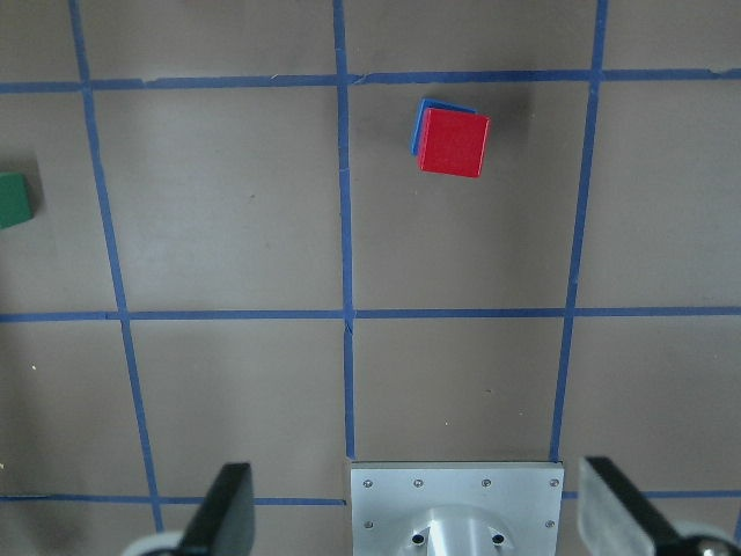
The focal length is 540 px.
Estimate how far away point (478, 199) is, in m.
0.54
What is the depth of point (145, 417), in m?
0.63
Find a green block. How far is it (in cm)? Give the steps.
Location: (14, 196)
Endpoints: (16, 173), (16, 224)
Apparent size = 224 - 173 = 51 px
Physical size ≈ 5.1 cm
Distance from the camera = focal length · physical size / apparent size = 540 · 5.1 / 51 = 54.0 cm
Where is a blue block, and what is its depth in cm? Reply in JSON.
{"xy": [428, 103], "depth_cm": 47.0}
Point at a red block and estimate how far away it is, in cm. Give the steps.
Location: (454, 136)
Endpoints: (420, 138), (485, 147)
Apparent size = √((485 - 420)² + (147 - 138)²) = 66 px
Physical size ≈ 5.2 cm
Distance from the camera = focal length · physical size / apparent size = 540 · 5.2 / 66 = 42.5 cm
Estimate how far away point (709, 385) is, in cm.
60.1
